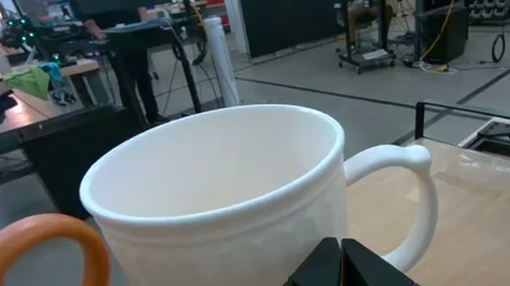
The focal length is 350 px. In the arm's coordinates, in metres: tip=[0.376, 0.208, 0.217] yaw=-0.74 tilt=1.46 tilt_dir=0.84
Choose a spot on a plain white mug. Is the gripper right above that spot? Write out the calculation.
Plain white mug: pixel (213, 197)
Going straight down, the gripper lands at: (339, 253)
Error right in the picture ≈ -0.052 m
Error up in the picture ≈ 0.048 m
Picture right, in the arm's axes = (cos(yaw), sin(yaw)) = (cos(-0.74), sin(-0.74)) = (0.738, -0.674)
Picture up, in the arm's axes = (-sin(yaw), cos(yaw)) = (0.674, 0.738)
Move = error right · picture right + error up · picture up = -0.052 · (0.738, -0.674) + 0.048 · (0.674, 0.738) = (-0.006, 0.070) m
Target = tip + move = (0.376, 0.208) + (-0.006, 0.070) = (0.370, 0.278) m
Length of the move = √((-0.006)² + 0.070²) = 0.070 m
Lined up (within 0.02 m)? 0.070 ≥ 0.02, so no
